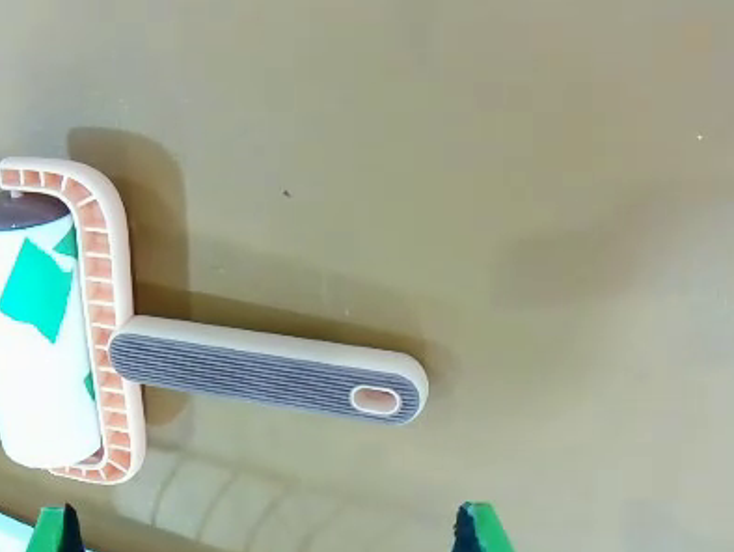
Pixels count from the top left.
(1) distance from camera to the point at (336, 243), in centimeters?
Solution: ~21.9 centimeters.
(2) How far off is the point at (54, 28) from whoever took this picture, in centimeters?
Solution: ~21.0 centimeters.
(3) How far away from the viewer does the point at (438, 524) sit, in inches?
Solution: ~10.1 inches.
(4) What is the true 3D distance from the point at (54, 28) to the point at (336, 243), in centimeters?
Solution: ~12.6 centimeters.
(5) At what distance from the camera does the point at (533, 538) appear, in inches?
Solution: ~9.8 inches.
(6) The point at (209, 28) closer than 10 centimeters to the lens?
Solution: Nope.
